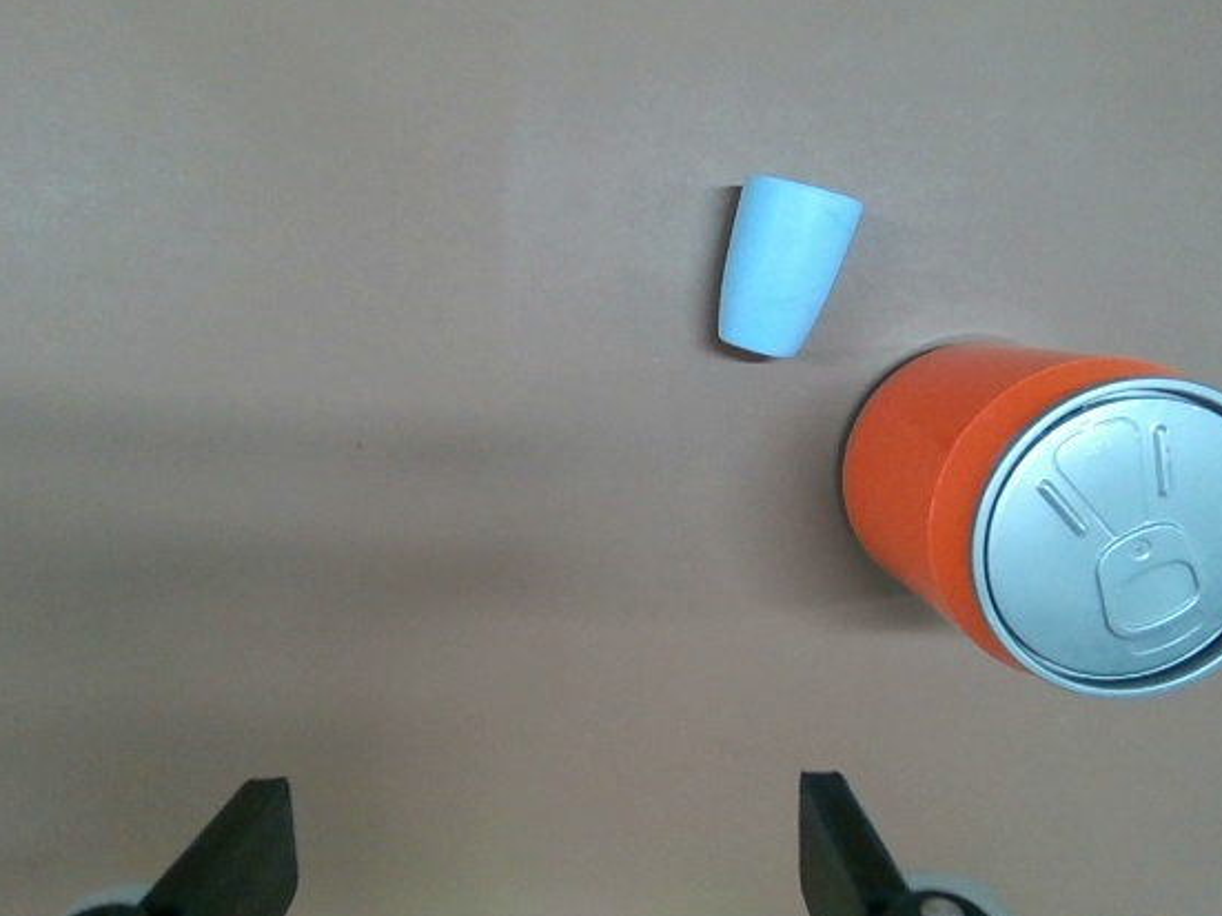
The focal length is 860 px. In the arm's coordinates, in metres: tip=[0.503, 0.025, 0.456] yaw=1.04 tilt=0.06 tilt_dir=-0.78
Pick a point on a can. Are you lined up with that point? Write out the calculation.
Can: pixel (1076, 515)
Going straight down, the gripper lands at: (592, 443)
Gap right in the image ≈ 0.243 m
Gap up in the image ≈ -0.011 m
Image right, in the arm's axes = (cos(yaw), sin(yaw)) = (cos(1.04), sin(1.04)) = (0.506, 0.862)
Image up, in the arm's axes = (-sin(yaw), cos(yaw)) = (-0.862, 0.506)
Move = gap right · image right + gap up · image up = 0.243 · (0.506, 0.862) + (-0.011) · (-0.862, 0.506) = (0.132, 0.204) m
Goal = tip + move = (0.503, 0.025) + (0.132, 0.204) = (0.635, 0.229) m
Distance to move = √(0.132² + 0.204²) = 0.243 m
Lined up (within 0.02 m)? 0.243 ≥ 0.02, so no
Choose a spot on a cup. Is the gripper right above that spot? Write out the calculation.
Cup: pixel (786, 269)
Going straight down, the gripper lands at: (592, 443)
Gap right in the image ≈ 0.125 m
Gap up in the image ≈ 0.116 m
Image right, in the arm's axes = (cos(yaw), sin(yaw)) = (cos(1.04), sin(1.04)) = (0.506, 0.862)
Image up, in the arm's axes = (-sin(yaw), cos(yaw)) = (-0.862, 0.506)
Move = gap right · image right + gap up · image up = 0.125 · (0.506, 0.862) + 0.116 · (-0.862, 0.506) = (-0.037, 0.166) m
Goal = tip + move = (0.503, 0.025) + (-0.037, 0.166) = (0.466, 0.191) m
Distance to move = √((-0.037)² + 0.166²) = 0.170 m
Lined up (within 0.02 m)? 0.170 ≥ 0.02, so no
